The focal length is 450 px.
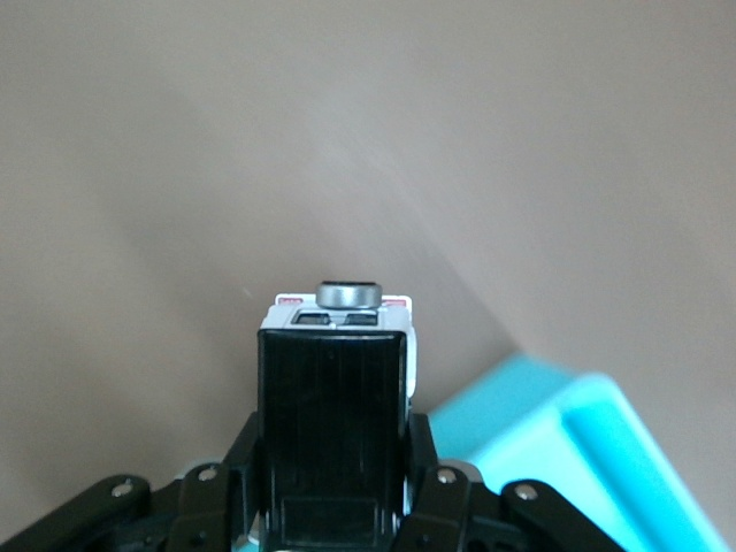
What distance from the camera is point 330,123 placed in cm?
30.5

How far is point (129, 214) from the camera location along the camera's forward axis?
1.003 ft

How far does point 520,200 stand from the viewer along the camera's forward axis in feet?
1.026

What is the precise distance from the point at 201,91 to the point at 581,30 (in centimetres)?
26.5

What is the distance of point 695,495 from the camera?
331 millimetres

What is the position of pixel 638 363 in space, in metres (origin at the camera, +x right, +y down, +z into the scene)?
(0.196, 0.063, 0.323)

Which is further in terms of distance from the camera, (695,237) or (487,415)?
(695,237)

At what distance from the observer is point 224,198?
0.307 m

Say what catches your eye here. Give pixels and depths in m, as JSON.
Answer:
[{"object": "white jeep toy", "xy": [336, 401], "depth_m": 0.126}]

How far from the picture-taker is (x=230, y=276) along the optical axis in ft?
1.018

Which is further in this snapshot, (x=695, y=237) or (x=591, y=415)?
(x=695, y=237)

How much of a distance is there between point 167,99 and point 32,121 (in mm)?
92

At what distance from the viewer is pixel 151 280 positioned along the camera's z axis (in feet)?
1.013

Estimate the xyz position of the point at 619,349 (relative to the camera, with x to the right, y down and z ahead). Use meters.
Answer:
(0.181, 0.052, 0.322)

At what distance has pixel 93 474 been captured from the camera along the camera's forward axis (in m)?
0.317

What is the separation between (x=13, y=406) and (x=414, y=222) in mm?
312

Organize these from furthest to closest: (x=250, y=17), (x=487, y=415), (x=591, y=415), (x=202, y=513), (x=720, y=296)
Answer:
(x=720, y=296) > (x=250, y=17) > (x=591, y=415) > (x=487, y=415) > (x=202, y=513)

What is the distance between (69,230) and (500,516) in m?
0.324
